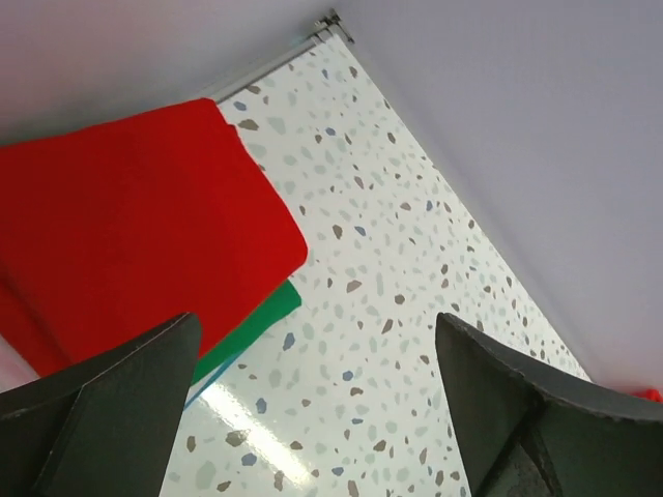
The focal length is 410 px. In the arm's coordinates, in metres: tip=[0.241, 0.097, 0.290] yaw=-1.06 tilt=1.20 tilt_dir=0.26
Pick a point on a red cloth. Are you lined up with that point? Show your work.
Red cloth: pixel (139, 220)
Where the gripper would land if it went straight down: (161, 347)
Offset right in the picture: about -0.042 m
Offset up in the picture: about 0.097 m
Picture right, in the arm's axes = (cos(yaw), sin(yaw)) = (cos(-1.06), sin(-1.06)) = (0.489, -0.872)
Picture up, in the arm's axes = (-sin(yaw), cos(yaw)) = (0.872, 0.489)
Move = offset right * picture right + offset up * picture up = -0.042 * (0.489, -0.872) + 0.097 * (0.872, 0.489) = (0.064, 0.084) m
New position = tip + move = (0.241, 0.097) + (0.064, 0.084) = (0.305, 0.181) m
Length of the move = sqrt(0.064^2 + 0.084^2) = 0.106 m
Lined up (within 0.02 m)? 0.106 >= 0.02, so no
